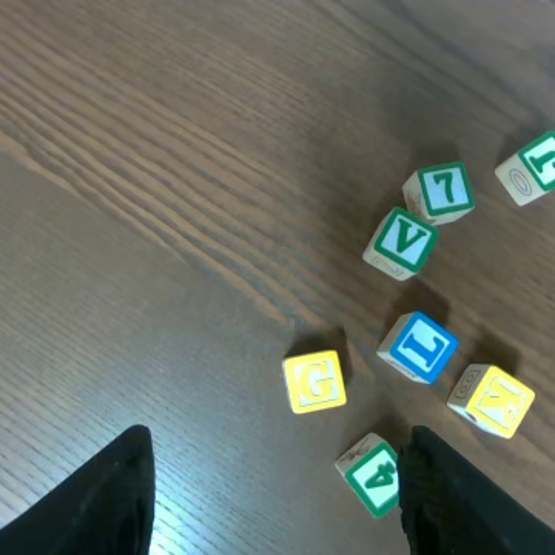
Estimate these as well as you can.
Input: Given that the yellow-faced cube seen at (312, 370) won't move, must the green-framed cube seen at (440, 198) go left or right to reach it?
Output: left
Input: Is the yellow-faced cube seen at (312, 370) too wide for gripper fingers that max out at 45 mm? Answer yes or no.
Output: no
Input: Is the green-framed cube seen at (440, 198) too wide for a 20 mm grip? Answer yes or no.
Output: yes
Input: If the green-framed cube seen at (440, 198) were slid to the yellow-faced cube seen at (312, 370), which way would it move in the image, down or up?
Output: down
